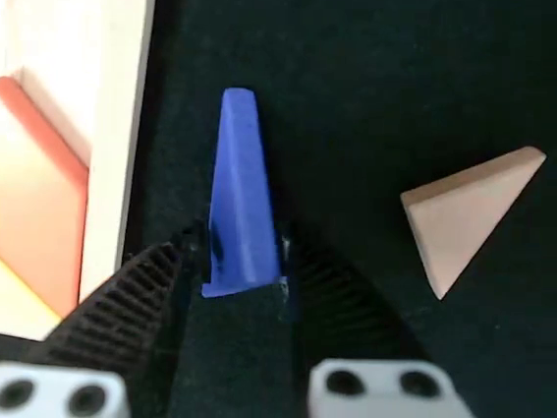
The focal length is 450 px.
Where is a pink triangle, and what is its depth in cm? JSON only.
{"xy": [473, 212], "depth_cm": 11.7}
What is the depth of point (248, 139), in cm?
11.0
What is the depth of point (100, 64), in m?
0.105
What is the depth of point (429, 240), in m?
0.122
